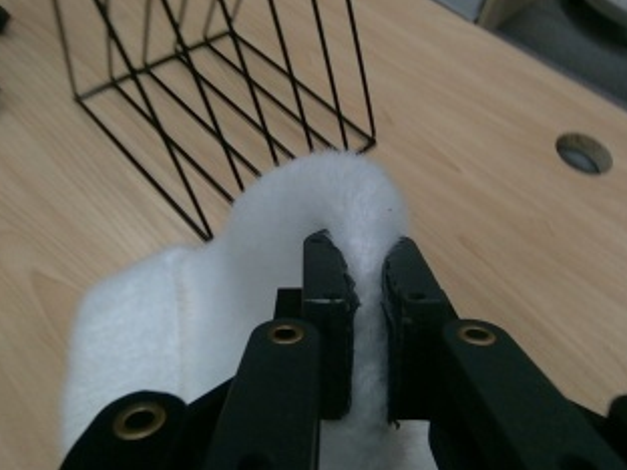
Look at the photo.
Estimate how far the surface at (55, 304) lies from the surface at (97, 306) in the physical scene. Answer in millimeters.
Approximately 30 mm.
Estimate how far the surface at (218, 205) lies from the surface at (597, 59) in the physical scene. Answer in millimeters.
Approximately 1628 mm.
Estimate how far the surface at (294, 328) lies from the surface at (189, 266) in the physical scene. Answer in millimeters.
Approximately 209 mm.
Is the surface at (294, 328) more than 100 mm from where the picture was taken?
no
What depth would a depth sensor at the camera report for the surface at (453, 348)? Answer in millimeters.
About 67 mm from the camera.
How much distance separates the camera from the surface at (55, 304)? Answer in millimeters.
Close to 262 mm.
